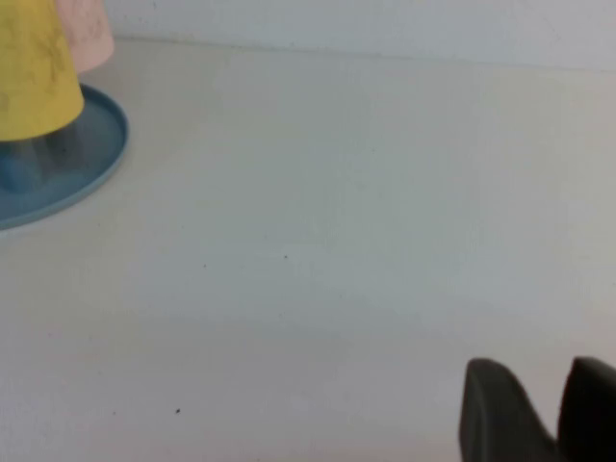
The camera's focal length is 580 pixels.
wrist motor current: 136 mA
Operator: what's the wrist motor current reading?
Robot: 136 mA
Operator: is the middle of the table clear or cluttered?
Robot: clear
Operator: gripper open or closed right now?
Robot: looks slightly open
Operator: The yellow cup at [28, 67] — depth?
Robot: Somewhere near 30.0 centimeters.
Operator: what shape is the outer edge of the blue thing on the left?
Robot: curved, looks round
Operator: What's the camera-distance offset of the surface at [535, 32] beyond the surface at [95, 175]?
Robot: Estimated 12.3 centimeters.
